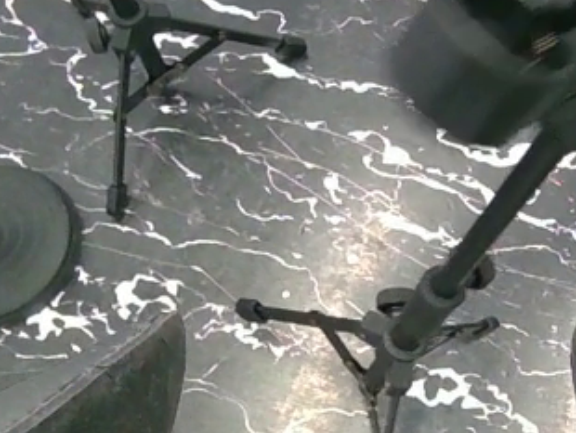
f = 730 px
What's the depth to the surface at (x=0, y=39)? 57.0cm.
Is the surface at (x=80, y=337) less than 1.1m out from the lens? Yes.
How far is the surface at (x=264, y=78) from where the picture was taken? 53.5cm.
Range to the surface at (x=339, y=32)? 54.4cm.
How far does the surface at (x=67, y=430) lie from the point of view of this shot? 10.0cm.
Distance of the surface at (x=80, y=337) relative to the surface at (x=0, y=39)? 23.9cm.
